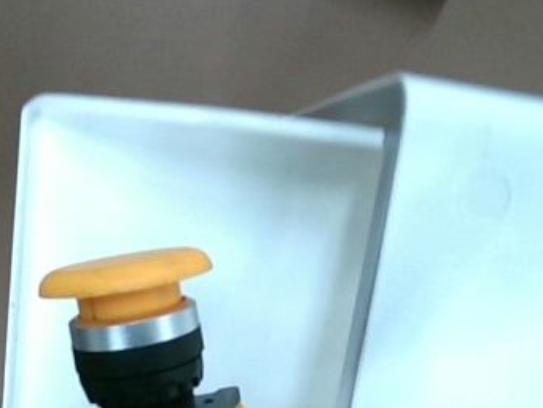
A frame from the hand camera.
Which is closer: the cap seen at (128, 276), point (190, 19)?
The cap seen at (128, 276).
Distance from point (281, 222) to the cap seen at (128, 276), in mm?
132 mm.
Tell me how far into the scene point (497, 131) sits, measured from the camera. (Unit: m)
0.195 m.
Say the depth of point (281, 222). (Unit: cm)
25.6 cm.
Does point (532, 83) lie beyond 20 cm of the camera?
Yes.
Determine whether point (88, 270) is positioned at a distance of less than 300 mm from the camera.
Yes.
